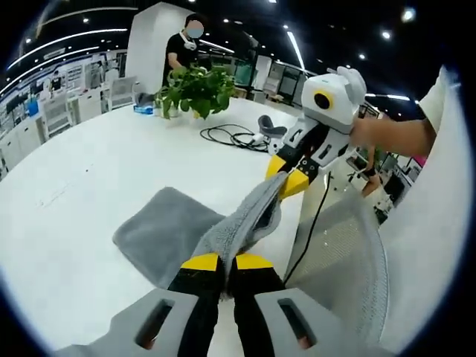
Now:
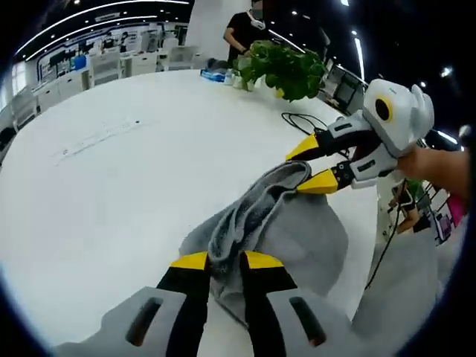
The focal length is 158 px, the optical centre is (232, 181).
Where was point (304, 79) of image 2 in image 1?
[214, 95]
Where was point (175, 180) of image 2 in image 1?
[115, 207]
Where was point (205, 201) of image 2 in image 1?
[133, 216]
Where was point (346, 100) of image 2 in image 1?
[290, 92]
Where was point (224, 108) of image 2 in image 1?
[149, 142]
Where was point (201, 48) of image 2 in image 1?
[138, 78]
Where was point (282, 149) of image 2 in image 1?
[193, 164]
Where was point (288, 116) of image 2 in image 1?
[207, 132]
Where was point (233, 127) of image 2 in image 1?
[153, 157]
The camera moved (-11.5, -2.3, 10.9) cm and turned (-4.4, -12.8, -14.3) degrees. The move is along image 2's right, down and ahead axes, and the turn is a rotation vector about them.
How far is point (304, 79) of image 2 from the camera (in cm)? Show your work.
In image 1: (214, 95)
Lens distortion: too large to triangulate
Estimated depth ≈ 44.3 cm
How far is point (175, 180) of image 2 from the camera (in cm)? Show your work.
In image 1: (115, 207)
Lens distortion: too large to triangulate
Estimated depth ≈ 22.9 cm
